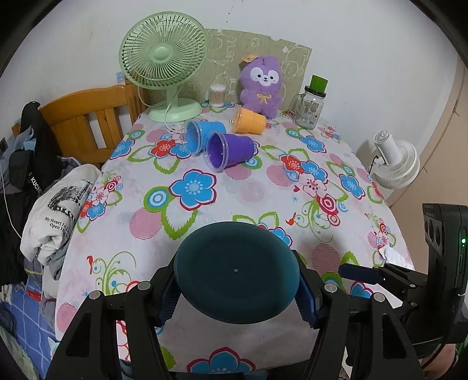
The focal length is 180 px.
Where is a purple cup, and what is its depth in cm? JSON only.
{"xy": [225, 149], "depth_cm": 29.5}
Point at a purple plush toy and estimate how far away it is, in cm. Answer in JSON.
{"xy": [260, 78], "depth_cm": 45.4}
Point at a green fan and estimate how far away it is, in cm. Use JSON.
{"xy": [163, 65], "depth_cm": 29.5}
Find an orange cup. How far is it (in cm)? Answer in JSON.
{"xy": [246, 122], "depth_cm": 40.6}
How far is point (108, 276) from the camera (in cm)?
19.2
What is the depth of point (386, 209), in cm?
35.2
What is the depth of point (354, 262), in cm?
25.2
